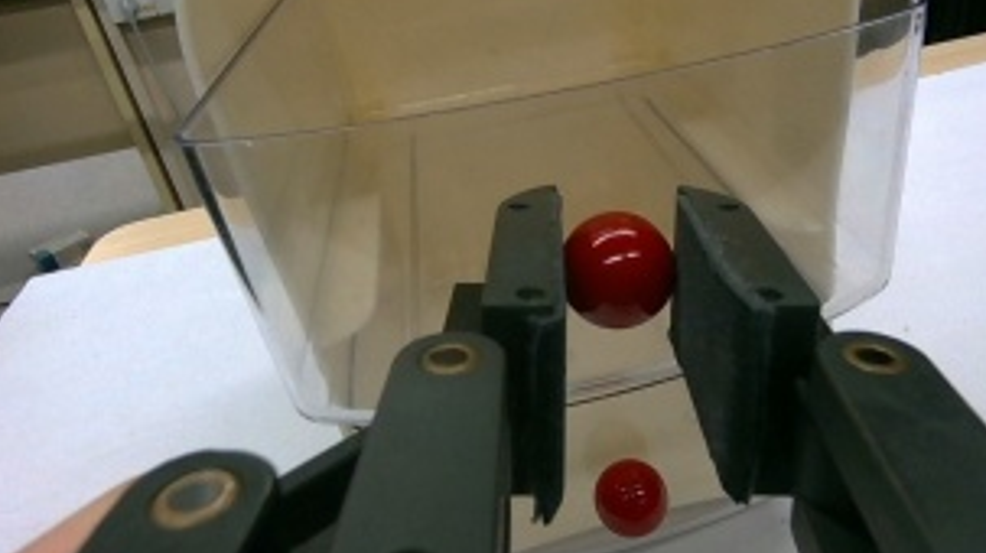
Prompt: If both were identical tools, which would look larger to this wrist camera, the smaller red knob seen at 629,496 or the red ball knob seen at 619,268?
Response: The red ball knob

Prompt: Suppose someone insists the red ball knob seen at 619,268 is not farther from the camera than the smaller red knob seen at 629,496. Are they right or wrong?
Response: Right

